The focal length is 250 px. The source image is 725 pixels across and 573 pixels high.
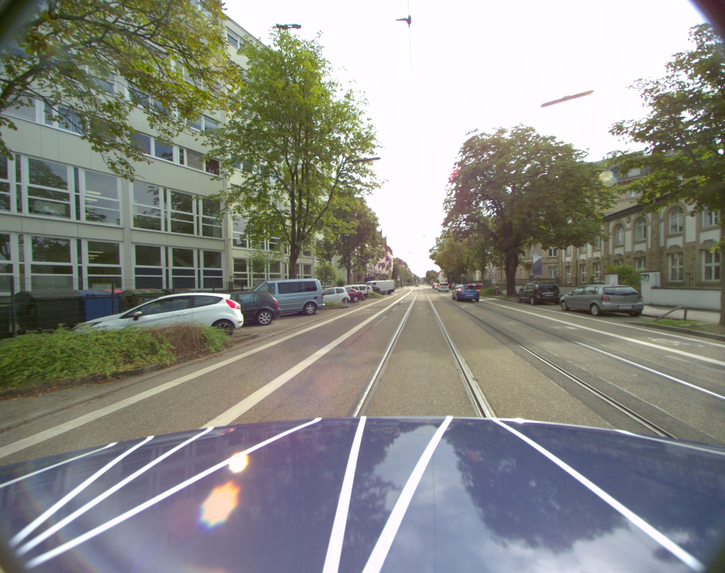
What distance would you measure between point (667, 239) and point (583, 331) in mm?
20728

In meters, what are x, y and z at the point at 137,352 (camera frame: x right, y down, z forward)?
(-4.46, 1.25, 5.01)

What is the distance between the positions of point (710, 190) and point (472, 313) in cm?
870

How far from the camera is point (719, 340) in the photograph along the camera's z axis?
22.6 ft

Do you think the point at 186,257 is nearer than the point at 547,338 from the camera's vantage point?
No

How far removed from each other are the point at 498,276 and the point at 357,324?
210 feet

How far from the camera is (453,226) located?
2803 cm

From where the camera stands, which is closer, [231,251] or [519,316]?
[519,316]

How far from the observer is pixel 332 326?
10412mm

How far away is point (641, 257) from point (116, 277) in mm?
39114

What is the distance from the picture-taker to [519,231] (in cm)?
2224

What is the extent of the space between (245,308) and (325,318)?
155 inches

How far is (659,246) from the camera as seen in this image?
20459mm

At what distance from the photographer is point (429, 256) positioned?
72.4 m

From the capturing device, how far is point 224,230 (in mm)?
18746

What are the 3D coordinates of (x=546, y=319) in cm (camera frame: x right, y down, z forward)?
(815, 132, 1133)

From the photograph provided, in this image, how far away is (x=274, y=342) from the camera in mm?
7843

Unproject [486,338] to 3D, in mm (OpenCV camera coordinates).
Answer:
(3621, 1442, 7530)

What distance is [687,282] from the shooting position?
728 inches

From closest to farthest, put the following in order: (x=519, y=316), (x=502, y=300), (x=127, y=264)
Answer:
1. (x=519, y=316)
2. (x=127, y=264)
3. (x=502, y=300)

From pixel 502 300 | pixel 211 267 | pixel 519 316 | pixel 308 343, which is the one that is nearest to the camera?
pixel 308 343

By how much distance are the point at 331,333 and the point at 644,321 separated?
42.9 feet
